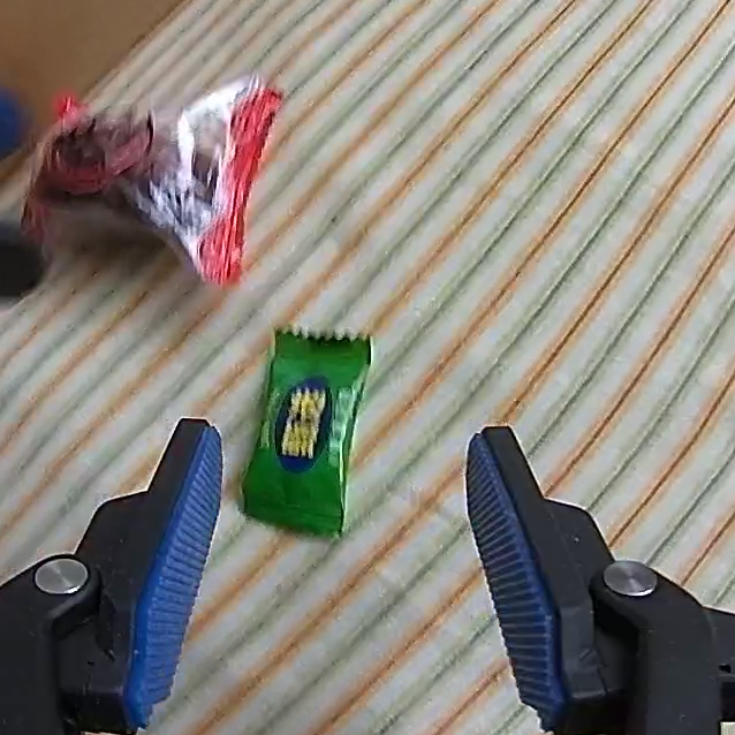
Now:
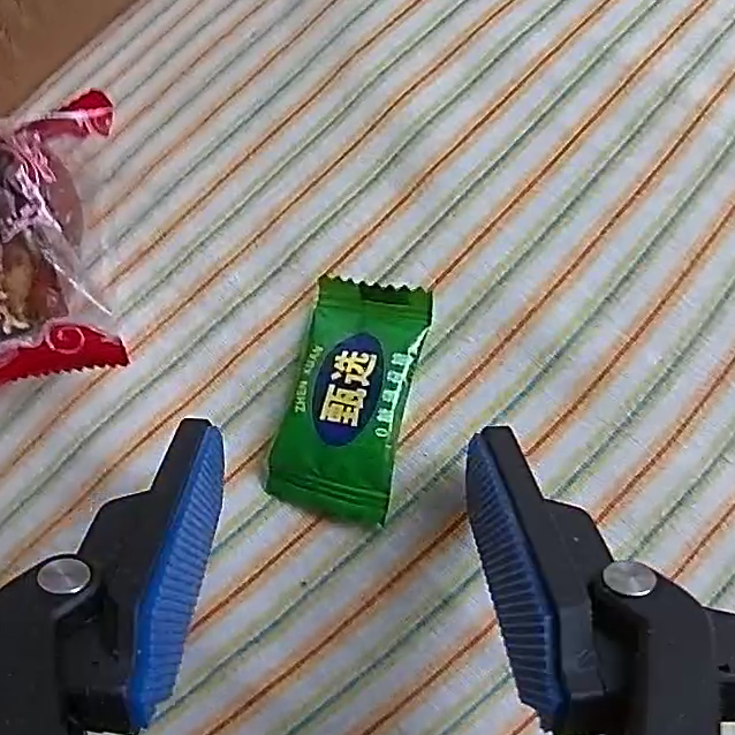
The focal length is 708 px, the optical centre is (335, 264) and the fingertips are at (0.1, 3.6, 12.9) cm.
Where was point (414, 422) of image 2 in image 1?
[361, 448]
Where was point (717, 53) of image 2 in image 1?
[621, 97]
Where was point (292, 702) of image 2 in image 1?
[276, 691]
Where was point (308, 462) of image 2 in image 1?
[275, 487]
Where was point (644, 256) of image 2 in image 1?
[555, 291]
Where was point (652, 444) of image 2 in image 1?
[566, 455]
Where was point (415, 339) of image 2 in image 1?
[358, 377]
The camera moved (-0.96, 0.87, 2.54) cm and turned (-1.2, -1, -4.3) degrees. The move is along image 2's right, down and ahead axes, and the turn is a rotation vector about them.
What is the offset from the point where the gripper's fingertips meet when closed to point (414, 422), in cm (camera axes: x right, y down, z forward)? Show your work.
In image 1: (361, 448)
Lens distortion: small
Corrected for the turn = (361, 448) rotated by (1.2, 1, 4.3) degrees = (360, 434)
Shift in x = 360 − 414 = -54 px
Pixels from centre = 360 − 335 = 25 px
Depth = (focal length × move right − pixels from centre × move ahead) ÷ shift = (708 × (-0.96) − 25 × 2.54) ÷ (-54) = (-679.68 − 63.5) ÷ (-54) = -743.18 ÷ (-54) = 13.8 cm
Right of the camera = (x − centre x) × depth ÷ focal length = (414 − 335) × 13.8 ÷ 708 = 1.5 cm
Down from the camera = (y − centre y) × depth ÷ focal length = (422 − 264) × 13.8 ÷ 708 = 3.1 cm
Offset = (right, down, depth) − fingertips = (1.5, 3.1, 13.8) − (0.1, 3.6, 12.9) = (1.4, -0.5, 0.9) cm
Between the fingers? maybe
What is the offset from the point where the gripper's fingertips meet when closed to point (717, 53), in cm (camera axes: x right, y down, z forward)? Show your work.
In image 1: (621, 97)
Lens distortion: too large to triangulate
Estimated depth ≈ 15.3 cm
Right of the camera ≈ 9.6 cm
Down from the camera ≈ -5.3 cm
Offset = (right, down, depth) − fingertips = (9.6, -5.3, 15.3) − (0.1, 3.6, 12.9) = (9.5, -8.9, 2.4) cm
Between the fingers? no
